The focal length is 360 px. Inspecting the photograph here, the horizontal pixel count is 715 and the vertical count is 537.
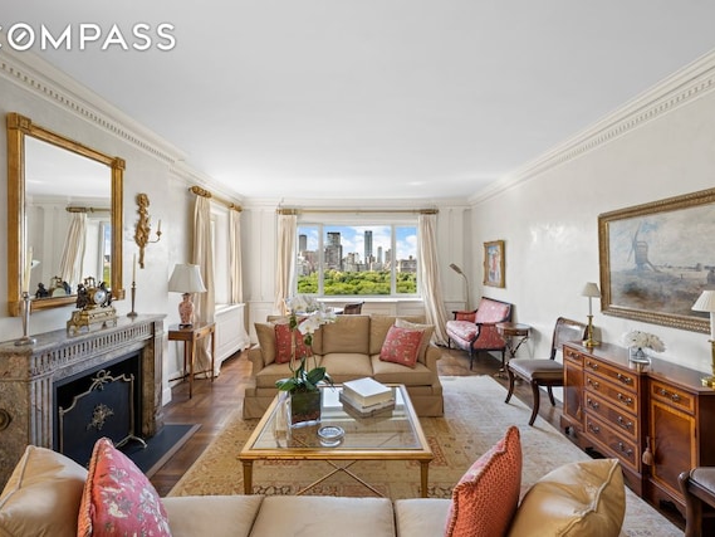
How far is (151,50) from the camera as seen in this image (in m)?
2.08

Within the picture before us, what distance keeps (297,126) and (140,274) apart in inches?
79.6

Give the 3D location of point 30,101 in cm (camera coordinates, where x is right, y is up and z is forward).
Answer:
(-205, 105, 224)

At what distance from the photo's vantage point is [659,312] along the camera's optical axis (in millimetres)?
2656

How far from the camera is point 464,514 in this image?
40.6 inches

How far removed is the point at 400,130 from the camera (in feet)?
11.0

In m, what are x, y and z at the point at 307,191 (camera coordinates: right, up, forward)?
(-0.85, 1.29, 6.03)

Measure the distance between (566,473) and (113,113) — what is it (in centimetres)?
365

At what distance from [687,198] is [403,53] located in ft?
6.98

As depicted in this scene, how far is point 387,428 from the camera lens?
2.28 metres

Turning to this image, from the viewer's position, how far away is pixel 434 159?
13.9 feet

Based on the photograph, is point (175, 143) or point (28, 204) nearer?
point (28, 204)

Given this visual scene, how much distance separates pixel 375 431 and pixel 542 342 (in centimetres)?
305

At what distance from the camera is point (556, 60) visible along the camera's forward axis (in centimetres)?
223

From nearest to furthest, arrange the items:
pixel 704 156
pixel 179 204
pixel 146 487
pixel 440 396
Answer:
pixel 146 487 → pixel 704 156 → pixel 440 396 → pixel 179 204

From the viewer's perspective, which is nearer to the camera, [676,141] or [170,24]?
[170,24]

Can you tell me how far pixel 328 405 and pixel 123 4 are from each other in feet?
8.52

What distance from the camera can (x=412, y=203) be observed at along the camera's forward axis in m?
6.69

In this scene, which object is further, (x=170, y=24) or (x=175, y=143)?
(x=175, y=143)

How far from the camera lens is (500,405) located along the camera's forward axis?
375 cm

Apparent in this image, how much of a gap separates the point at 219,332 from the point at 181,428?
2042mm

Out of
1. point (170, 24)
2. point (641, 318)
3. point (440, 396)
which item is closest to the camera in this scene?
point (170, 24)

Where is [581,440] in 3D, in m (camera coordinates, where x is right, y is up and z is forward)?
(1.83, -1.41, 2.95)
